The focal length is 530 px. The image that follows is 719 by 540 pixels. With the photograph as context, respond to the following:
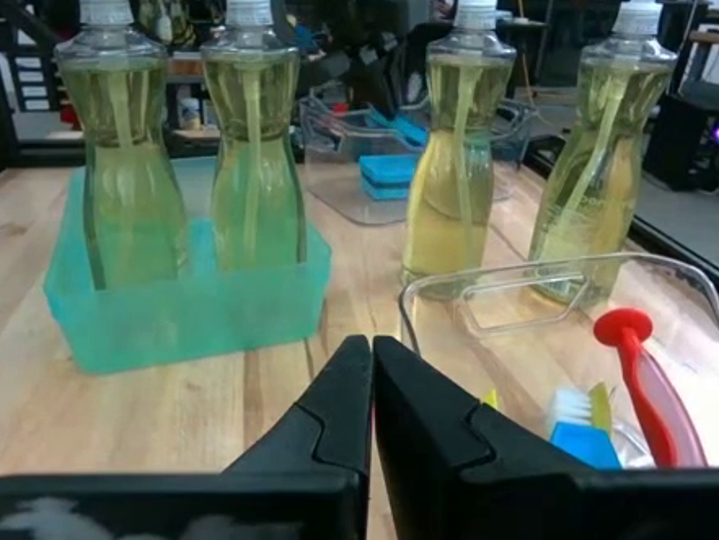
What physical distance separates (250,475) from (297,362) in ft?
1.099

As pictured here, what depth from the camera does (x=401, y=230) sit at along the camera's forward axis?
0.563 m

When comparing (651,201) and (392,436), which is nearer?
(392,436)

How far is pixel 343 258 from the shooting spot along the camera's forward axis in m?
0.502

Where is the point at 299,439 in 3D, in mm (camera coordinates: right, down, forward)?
(-7, 21, 64)

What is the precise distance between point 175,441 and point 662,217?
325.0 centimetres

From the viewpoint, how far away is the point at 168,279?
35.6 centimetres

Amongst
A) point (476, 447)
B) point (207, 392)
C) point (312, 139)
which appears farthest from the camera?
point (312, 139)

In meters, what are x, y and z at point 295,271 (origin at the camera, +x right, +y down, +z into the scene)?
(-0.042, 0.001, 0.348)

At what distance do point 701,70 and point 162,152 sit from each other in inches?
162.76

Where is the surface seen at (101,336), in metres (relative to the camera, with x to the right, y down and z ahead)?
(-0.164, 0.042, 0.328)

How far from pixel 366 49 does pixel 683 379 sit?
401 mm

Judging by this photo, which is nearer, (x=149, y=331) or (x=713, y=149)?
(x=149, y=331)

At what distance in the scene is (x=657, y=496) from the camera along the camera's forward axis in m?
0.036

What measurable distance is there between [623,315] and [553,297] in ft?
0.518

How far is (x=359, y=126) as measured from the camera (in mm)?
627

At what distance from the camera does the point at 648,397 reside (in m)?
0.262

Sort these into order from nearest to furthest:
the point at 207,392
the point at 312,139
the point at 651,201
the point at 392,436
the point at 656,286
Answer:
1. the point at 392,436
2. the point at 207,392
3. the point at 656,286
4. the point at 312,139
5. the point at 651,201

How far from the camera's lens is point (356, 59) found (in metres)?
0.536

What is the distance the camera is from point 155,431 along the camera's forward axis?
0.301 m

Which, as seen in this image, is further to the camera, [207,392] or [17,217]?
[17,217]

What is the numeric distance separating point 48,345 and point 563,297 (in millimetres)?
400

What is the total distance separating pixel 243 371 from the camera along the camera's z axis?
1.161 feet
